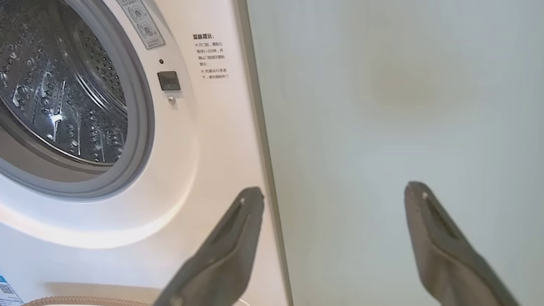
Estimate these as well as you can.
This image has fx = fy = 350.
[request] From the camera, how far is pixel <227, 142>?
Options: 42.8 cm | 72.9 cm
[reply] 42.8 cm
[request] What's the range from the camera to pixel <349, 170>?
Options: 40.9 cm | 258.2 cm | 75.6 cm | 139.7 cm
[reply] 40.9 cm
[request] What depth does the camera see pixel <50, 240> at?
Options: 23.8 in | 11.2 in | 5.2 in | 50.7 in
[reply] 23.8 in
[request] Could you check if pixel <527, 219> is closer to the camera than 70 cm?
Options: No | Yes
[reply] Yes
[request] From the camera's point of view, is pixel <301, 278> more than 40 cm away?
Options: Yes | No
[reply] Yes
